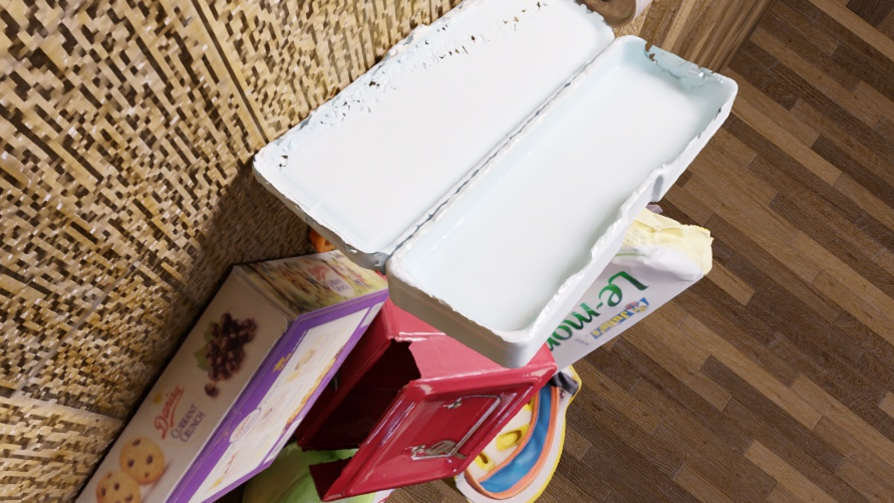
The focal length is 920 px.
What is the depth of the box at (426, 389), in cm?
62.5
